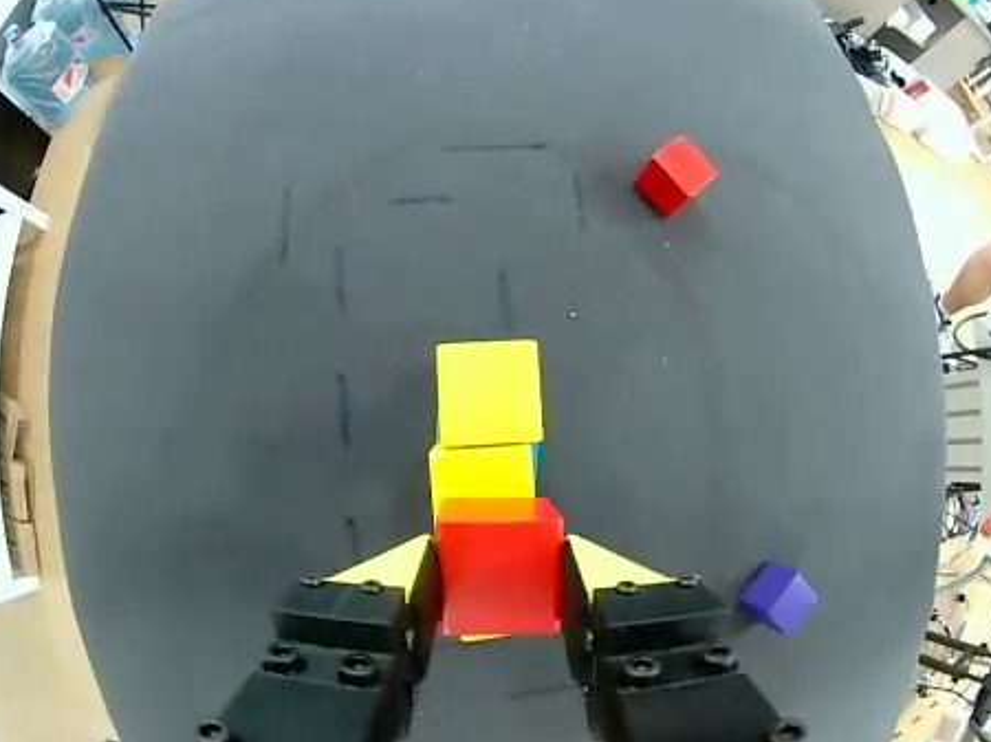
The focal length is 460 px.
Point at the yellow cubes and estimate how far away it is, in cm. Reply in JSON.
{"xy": [492, 393], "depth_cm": 13.6}
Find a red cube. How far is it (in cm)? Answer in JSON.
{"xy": [498, 566], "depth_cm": 10.4}
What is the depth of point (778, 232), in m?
0.26
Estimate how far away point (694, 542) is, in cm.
22.4
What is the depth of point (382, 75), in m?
0.24
